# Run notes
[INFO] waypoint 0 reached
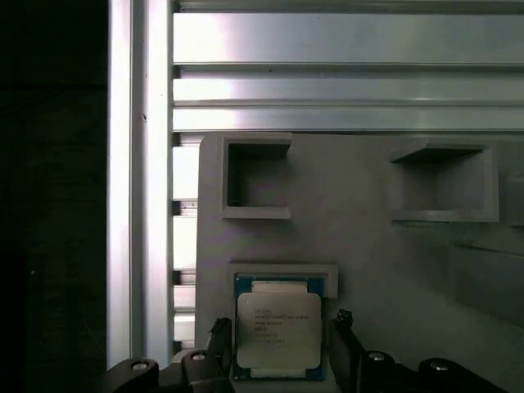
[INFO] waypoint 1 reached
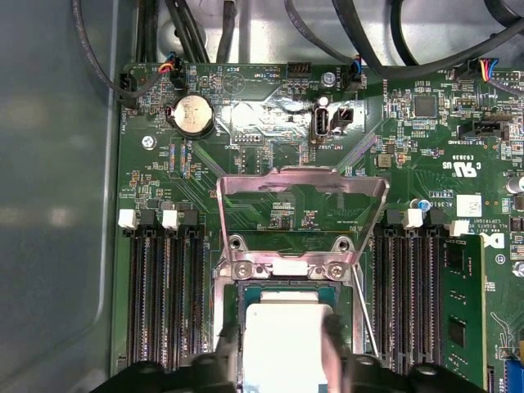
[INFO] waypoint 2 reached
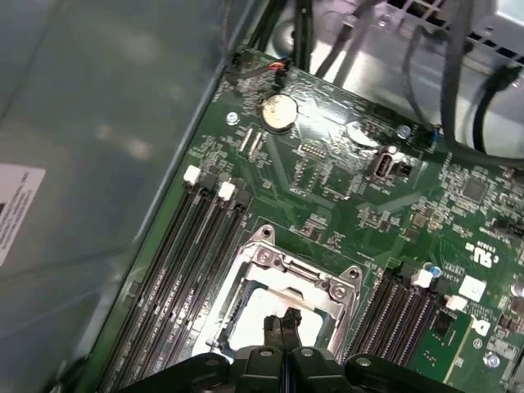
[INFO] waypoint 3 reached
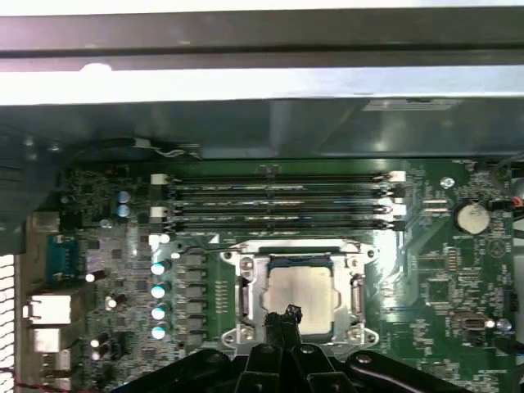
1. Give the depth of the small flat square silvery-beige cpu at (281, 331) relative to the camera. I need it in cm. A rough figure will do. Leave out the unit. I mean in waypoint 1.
16
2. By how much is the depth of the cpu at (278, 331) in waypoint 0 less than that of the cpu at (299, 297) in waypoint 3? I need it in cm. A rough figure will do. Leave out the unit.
5
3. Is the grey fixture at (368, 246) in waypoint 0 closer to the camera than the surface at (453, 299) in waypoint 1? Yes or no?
No
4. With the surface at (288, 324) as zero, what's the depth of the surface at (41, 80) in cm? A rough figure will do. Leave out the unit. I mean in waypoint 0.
85
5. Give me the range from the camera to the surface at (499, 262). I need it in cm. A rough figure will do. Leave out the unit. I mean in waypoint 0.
15
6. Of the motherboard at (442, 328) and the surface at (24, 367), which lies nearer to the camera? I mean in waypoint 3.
surface at (24, 367)
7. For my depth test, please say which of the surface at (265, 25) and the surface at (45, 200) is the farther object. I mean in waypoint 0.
surface at (45, 200)
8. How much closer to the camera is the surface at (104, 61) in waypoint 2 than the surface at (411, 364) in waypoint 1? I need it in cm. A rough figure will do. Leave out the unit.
7
